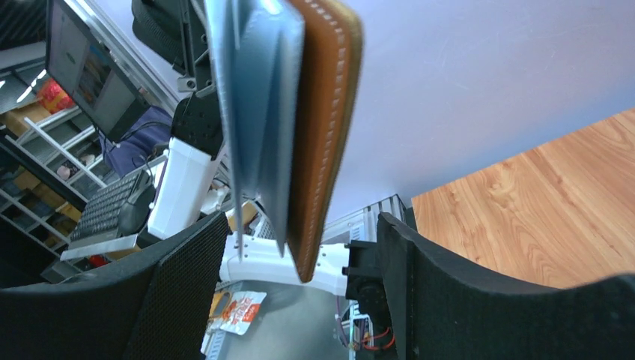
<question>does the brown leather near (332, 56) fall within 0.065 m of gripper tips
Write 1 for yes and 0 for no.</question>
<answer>0</answer>
